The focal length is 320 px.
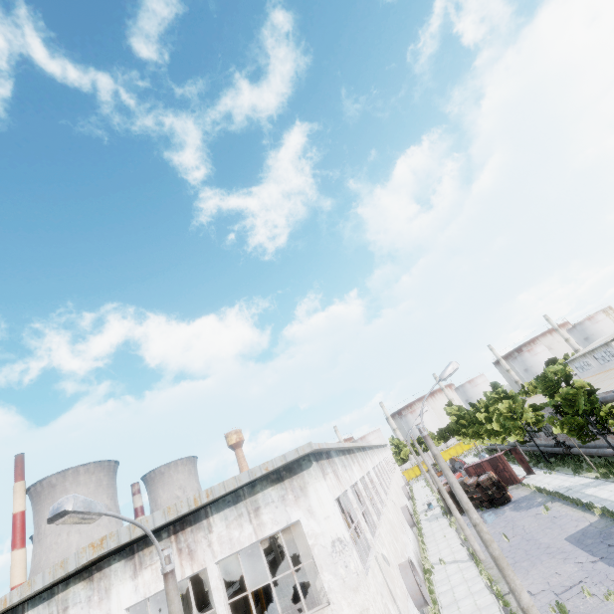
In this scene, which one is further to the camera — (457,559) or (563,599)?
(457,559)

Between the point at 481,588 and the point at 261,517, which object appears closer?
the point at 261,517

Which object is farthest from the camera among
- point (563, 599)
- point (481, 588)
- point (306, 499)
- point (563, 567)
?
point (481, 588)

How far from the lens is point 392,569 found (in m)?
15.9

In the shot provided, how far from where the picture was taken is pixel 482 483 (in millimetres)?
31832

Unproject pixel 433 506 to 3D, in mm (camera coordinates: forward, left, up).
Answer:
(44684, -17603, -27944)

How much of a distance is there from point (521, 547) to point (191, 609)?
23177 mm

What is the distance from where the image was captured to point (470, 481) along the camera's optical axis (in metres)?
33.6

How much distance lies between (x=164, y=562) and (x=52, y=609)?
476 inches

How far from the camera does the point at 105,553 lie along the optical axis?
13.5 metres

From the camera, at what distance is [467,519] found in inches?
1266

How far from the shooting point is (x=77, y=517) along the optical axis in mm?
5520

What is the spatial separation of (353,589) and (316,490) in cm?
313

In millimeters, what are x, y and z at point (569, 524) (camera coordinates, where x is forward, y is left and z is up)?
(21091, -17238, -14397)

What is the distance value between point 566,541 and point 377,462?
1864cm

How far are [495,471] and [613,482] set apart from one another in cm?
1452

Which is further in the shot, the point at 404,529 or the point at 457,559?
the point at 404,529

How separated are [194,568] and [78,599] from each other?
5380 millimetres

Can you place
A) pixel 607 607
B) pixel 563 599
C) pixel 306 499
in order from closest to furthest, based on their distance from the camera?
pixel 306 499
pixel 607 607
pixel 563 599

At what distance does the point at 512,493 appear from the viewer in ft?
109

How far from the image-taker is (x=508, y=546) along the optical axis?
22435 mm

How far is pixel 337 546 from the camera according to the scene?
11391 mm

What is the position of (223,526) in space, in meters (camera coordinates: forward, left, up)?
(12.63, 3.31, -8.75)
